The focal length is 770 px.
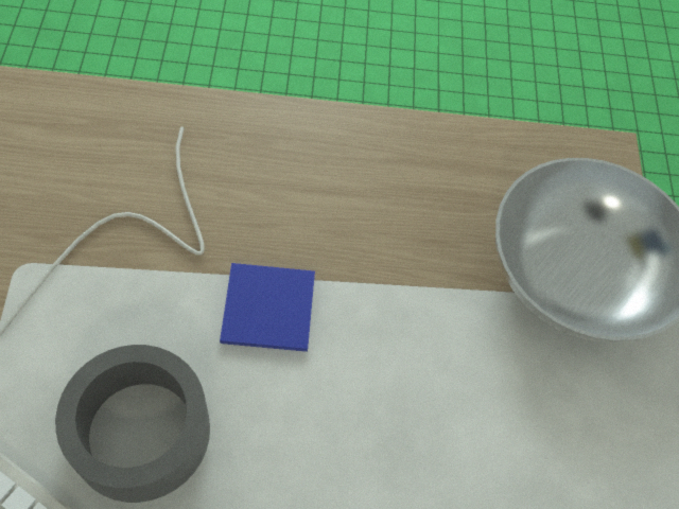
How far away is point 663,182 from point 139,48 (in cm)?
114.3

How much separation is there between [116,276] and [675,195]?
1.298 metres

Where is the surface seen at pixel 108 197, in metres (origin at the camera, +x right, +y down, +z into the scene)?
(-0.203, -0.050, 0.680)

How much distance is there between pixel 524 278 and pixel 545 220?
66 millimetres

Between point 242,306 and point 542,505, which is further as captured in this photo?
point 242,306

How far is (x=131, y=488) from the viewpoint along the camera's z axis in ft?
1.695

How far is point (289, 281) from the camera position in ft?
2.118

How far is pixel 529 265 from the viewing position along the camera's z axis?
67.5cm

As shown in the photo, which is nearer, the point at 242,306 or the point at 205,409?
the point at 205,409

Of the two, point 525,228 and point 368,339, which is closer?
point 368,339

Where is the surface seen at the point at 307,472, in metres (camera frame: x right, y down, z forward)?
(-0.024, 0.163, 0.577)

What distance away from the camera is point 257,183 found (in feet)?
2.297

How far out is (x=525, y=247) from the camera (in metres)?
0.681

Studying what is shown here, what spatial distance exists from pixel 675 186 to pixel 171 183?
1.245 m

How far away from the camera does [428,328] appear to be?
2.110 ft

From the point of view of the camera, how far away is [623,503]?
586 mm

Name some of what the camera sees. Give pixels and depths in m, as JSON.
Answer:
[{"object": "bowl", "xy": [591, 249], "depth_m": 0.690}, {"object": "tile", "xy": [267, 308], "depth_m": 0.632}]

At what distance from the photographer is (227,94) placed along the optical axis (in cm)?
74.7
